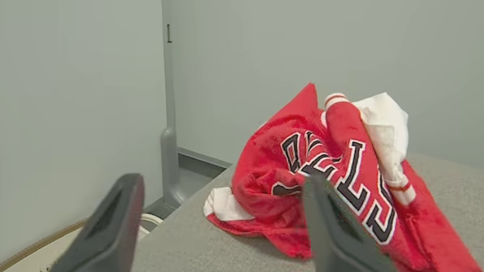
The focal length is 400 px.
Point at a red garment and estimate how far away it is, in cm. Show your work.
Pixel: (299, 145)
Edge pixels: (245, 145), (473, 259)
Size in the image = sqrt((473 - 245)^2 + (259 - 145)^2) = 255 px
Actual size ≈ 21.6 cm
Distance = focal length * actual size / size in the image = 400 * 21.6 / 255 = 33.9 cm
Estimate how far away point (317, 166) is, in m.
0.309
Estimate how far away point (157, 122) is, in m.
0.808
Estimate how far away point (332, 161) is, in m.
0.316
